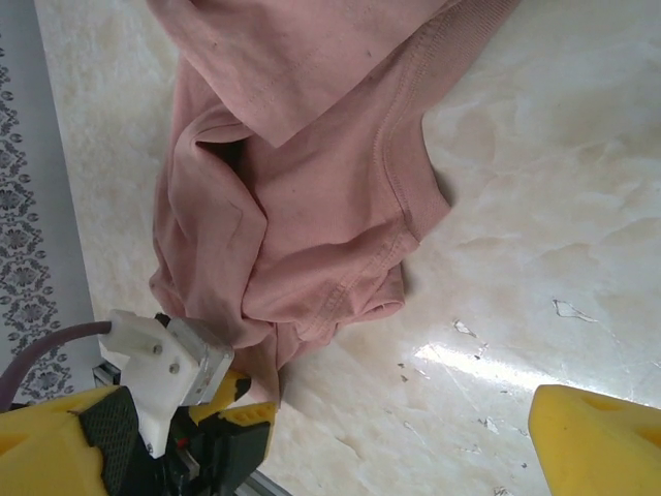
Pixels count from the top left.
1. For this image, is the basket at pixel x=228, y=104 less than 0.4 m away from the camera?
No basket in view, so I can't say.
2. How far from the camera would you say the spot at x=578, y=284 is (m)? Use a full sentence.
The range from the camera to the spot at x=578, y=284 is 0.173 m.
